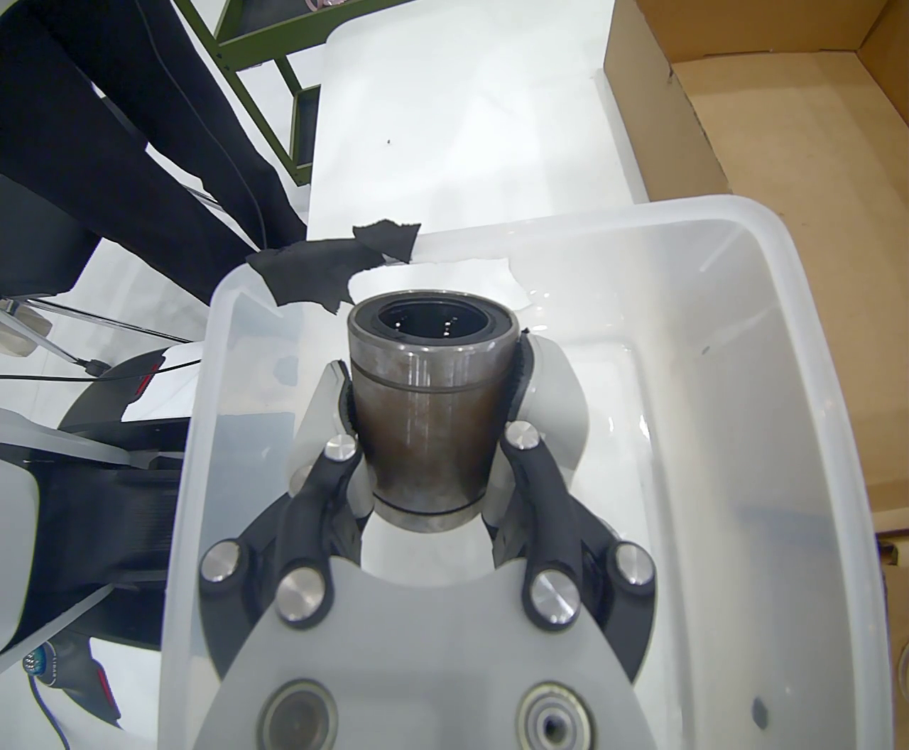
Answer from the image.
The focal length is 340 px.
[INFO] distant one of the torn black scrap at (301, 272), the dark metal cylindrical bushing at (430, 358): the torn black scrap
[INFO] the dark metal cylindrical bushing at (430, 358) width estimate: 4.5 cm
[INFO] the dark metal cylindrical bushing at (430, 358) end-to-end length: 7.8 cm
